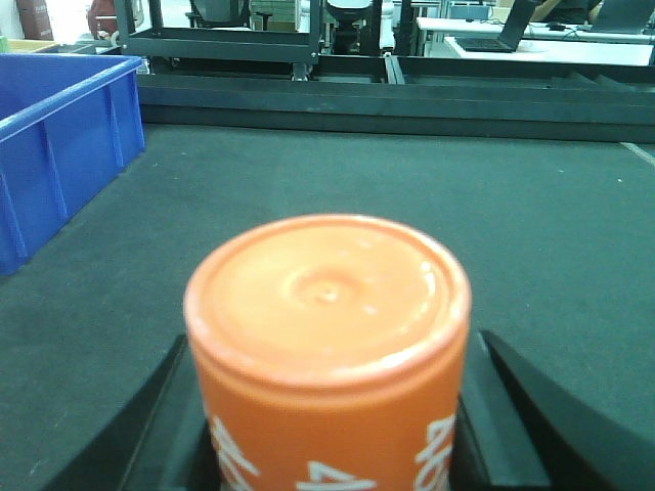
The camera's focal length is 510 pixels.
what depth is the spot at pixel <434, 74> at
(in cm)
Answer: 188.9 centimeters.
What's the camera's distance to the black frame rail seen at <409, 96> in cm?
Answer: 109.1 centimeters.
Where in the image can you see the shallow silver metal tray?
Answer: Not visible.
Which one is deeper in the image, the blue plastic bin or the spot at pixel <231, 143>?
Answer: The spot at pixel <231, 143>.
